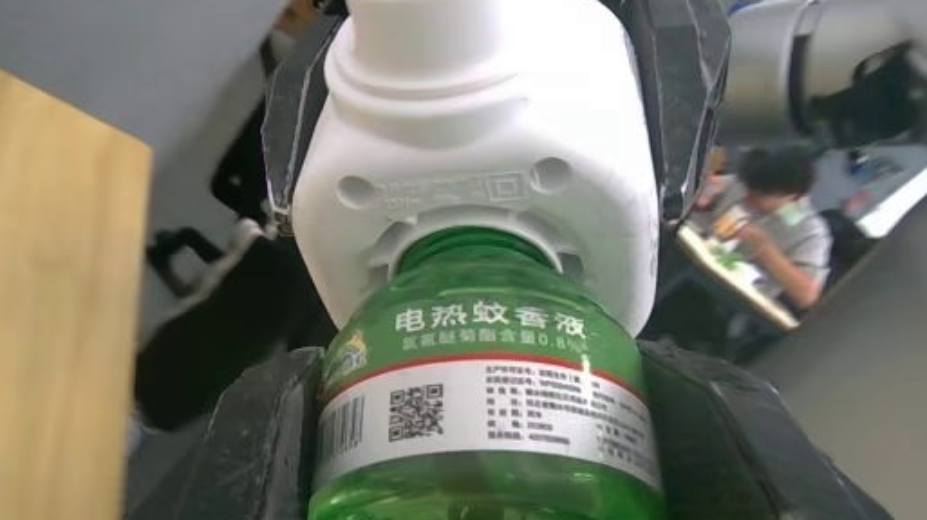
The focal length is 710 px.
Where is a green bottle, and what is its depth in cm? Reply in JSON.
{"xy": [486, 470], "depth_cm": 6.9}
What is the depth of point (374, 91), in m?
0.090
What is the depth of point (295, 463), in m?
0.074
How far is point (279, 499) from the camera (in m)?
0.068
